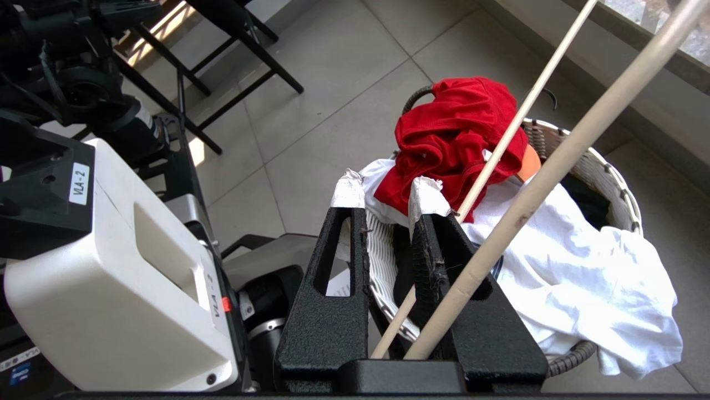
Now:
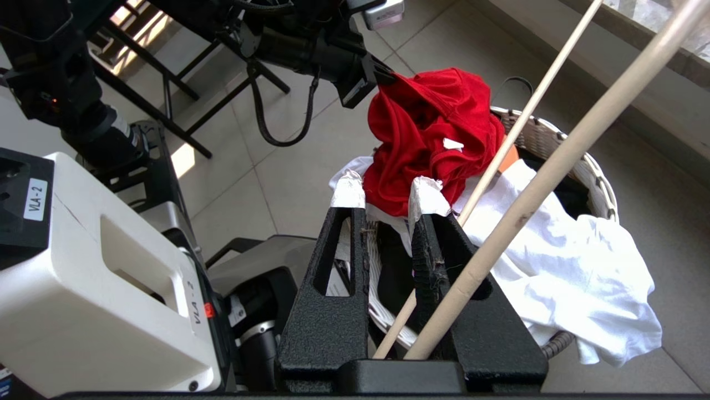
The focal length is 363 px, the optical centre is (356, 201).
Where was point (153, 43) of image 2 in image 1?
[170, 37]
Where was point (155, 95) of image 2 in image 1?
[168, 88]
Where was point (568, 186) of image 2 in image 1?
[589, 198]
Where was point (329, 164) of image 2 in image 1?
[339, 165]
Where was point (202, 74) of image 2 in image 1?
[215, 70]
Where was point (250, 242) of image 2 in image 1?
[261, 239]
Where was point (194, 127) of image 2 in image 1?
[207, 122]
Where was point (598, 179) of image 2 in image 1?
[622, 192]
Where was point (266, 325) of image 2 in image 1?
[274, 323]
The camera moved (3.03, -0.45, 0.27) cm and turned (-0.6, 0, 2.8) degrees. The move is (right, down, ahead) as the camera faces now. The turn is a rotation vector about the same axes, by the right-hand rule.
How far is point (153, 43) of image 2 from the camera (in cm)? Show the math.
In image 1: (170, 37)
Lens distortion: small
Corrected for the turn = (170, 37) rotated by (0.6, 0, -2.8) degrees = (161, 42)
Disparity in x = 161 - 153 = 8 px, too small to triangulate
Estimated depth ≈ 147.3 cm
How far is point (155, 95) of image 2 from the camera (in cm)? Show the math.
In image 1: (168, 88)
Lens distortion: small
Corrected for the turn = (168, 88) rotated by (0.6, 0, -2.8) degrees = (162, 93)
Disparity in x = 162 - 155 = 7 px, too small to triangulate
Estimated depth ≈ 169.5 cm
